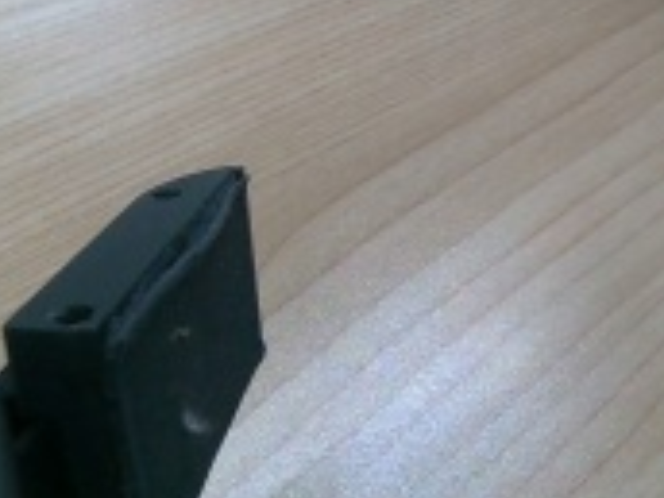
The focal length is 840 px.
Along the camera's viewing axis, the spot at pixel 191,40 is 19.4 centimetres out.
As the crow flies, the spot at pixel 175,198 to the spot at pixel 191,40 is 10.2 centimetres.
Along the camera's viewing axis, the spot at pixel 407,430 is 14.0 centimetres out.
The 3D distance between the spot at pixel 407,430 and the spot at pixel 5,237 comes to 8.2 centimetres.
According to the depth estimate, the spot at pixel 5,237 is 16.6 centimetres from the camera.
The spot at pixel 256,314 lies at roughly 11.3 centimetres from the camera.
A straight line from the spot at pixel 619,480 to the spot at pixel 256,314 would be 6.7 centimetres long.
